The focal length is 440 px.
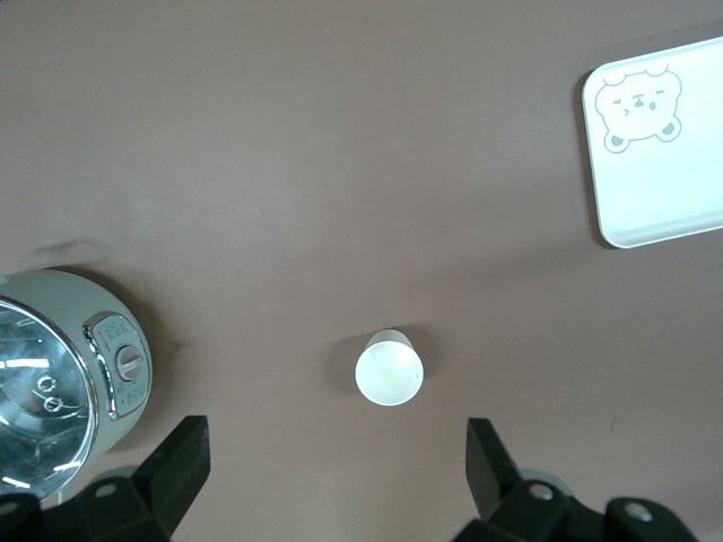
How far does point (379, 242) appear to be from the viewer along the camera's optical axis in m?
0.55

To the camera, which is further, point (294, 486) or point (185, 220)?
point (294, 486)

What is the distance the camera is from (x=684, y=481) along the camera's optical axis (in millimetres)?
600

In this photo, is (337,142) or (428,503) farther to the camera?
(428,503)

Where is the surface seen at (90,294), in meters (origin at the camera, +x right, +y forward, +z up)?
(-0.324, 0.513, -0.022)

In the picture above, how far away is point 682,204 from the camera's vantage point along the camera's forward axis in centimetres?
53.6

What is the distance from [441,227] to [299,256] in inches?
7.15

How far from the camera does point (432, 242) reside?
0.55 meters

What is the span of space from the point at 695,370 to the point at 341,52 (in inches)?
24.03

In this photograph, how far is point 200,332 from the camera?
575 millimetres

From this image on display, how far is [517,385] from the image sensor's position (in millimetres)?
581

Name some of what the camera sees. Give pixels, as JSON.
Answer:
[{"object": "glass lid", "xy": [51, 378]}]

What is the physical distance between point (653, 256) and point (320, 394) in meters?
0.47

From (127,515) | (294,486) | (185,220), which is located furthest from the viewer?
(294,486)

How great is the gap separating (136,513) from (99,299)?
1.629 ft

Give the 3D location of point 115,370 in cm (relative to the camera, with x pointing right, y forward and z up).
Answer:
(-27.0, 47.2, -10.3)

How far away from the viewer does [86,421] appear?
1.635 feet

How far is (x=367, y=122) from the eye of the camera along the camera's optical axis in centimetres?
52.9
